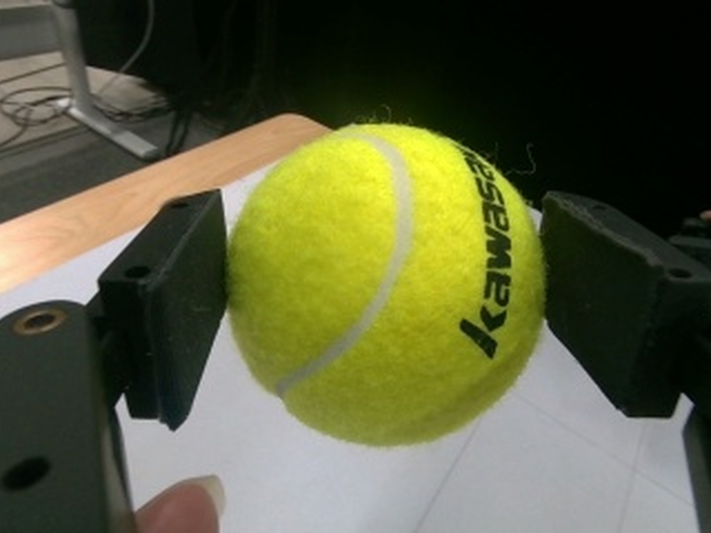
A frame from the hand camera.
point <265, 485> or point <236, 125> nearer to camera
point <265, 485>
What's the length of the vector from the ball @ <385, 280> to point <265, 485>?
roughly 22.5 cm
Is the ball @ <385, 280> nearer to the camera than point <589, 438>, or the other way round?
the ball @ <385, 280>
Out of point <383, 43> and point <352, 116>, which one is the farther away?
point <352, 116>
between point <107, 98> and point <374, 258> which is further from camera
point <107, 98>
